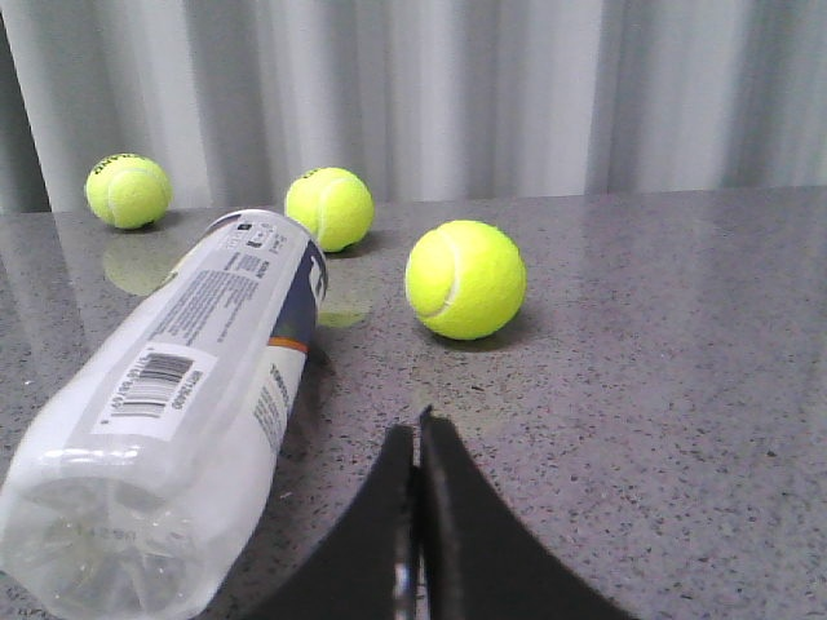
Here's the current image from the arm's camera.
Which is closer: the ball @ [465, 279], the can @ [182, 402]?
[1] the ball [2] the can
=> 2
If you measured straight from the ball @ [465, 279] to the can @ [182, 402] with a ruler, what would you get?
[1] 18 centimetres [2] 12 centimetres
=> 1
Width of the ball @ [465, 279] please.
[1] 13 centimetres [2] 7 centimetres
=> 2
